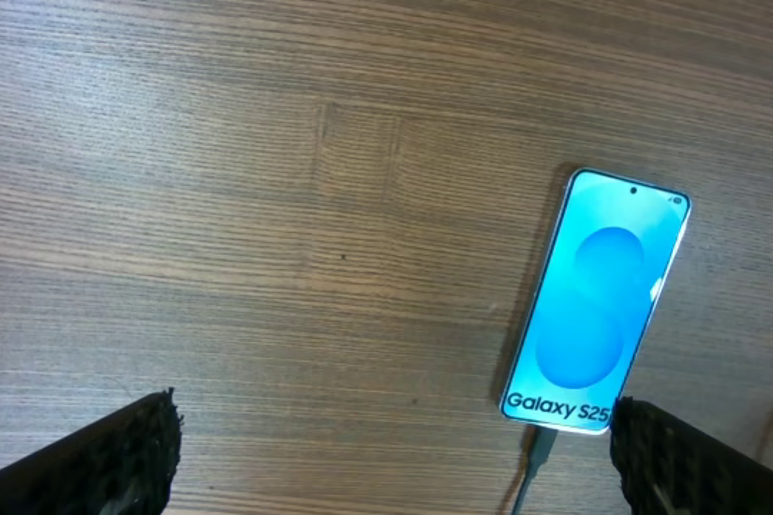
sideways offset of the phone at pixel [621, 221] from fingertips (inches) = 4.5 right
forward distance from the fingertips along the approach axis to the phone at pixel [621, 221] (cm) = 15.7
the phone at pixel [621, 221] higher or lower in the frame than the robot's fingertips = higher
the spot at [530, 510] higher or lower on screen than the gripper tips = lower
